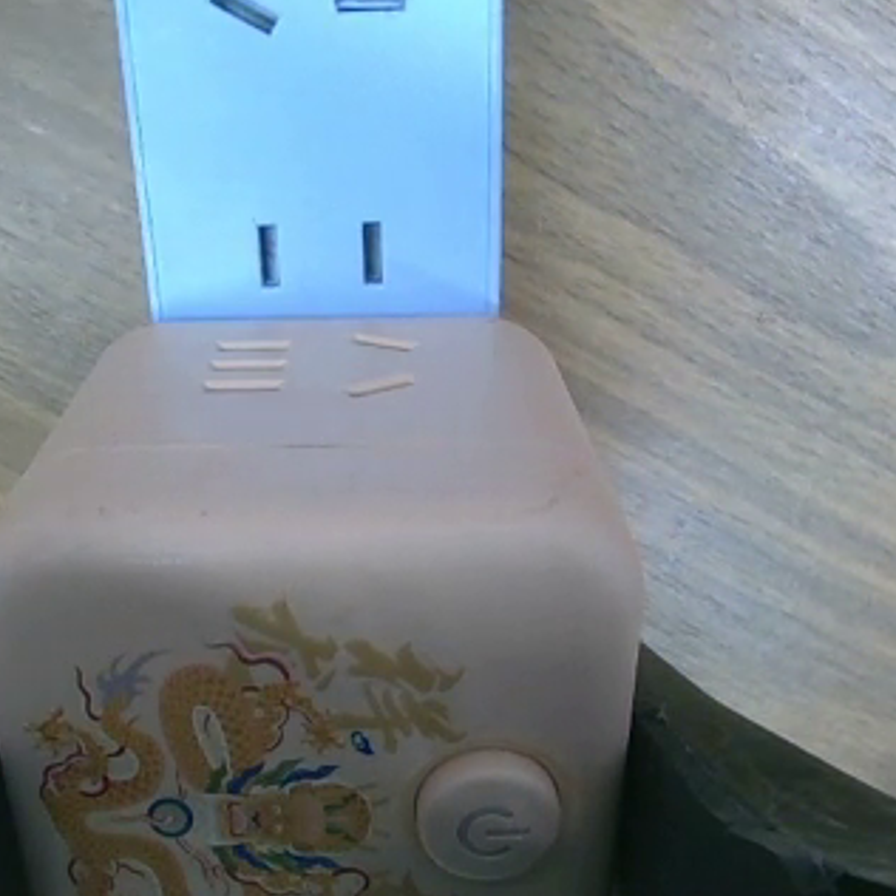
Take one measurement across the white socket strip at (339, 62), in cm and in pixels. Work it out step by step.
Physical size ≈ 4.4 cm
Endpoints: (123, 62), (503, 62)
Size in the image = 503 - 123 = 380 px
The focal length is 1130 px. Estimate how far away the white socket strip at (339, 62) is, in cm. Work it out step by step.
Distance = focal length · physical size / size in the image = 1130 · 4.4 / 380 = 13.1 cm
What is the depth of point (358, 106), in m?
0.129
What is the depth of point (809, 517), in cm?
17.7
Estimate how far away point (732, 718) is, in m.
0.103
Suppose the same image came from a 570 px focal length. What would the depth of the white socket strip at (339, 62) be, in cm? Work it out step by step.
Distance = focal length · physical size / size in the image = 570 · 4.4 / 380 = 6.6 cm
